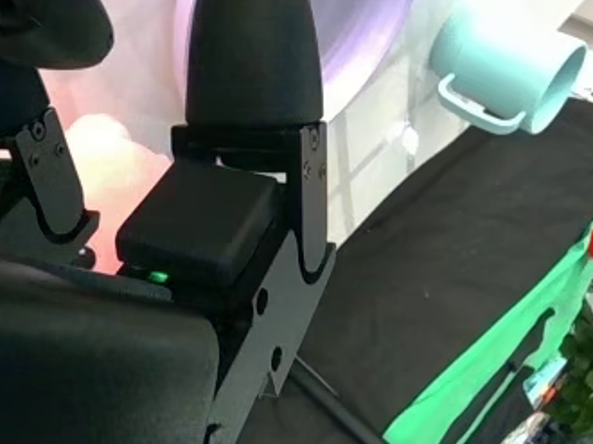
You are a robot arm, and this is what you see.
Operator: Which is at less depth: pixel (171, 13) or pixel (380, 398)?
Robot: pixel (171, 13)
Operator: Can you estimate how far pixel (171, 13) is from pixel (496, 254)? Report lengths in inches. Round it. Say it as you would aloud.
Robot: thirty-one inches
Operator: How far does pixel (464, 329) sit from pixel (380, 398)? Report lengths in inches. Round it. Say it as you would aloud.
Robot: six inches
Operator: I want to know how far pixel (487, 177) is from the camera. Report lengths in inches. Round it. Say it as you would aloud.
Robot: forty-two inches
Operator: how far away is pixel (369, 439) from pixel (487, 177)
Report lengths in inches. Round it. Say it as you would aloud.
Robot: seventeen inches
